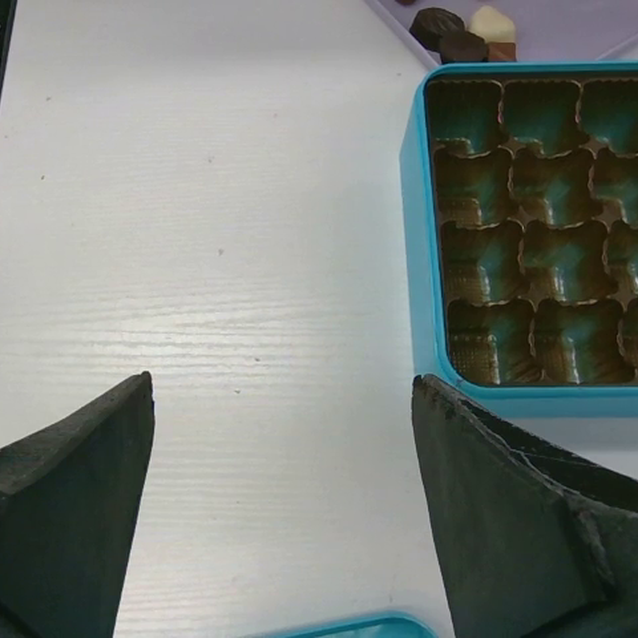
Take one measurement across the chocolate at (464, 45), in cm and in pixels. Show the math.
True size ≈ 3.0 cm
Edge pixels: (440, 47), (486, 45)
Apparent size = √((486 − 440)² + (47 − 45)²) = 46 px
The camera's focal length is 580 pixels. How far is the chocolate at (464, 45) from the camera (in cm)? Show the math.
Depth = focal length × true size ÷ apparent size = 580 × 3.0 ÷ 46 = 37.8 cm
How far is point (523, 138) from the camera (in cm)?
32.9
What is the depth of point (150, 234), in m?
0.347
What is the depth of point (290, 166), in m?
0.360
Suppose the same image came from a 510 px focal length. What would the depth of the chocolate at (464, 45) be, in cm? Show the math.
Depth = focal length × true size ÷ apparent size = 510 × 3.0 ÷ 46 = 33.3 cm
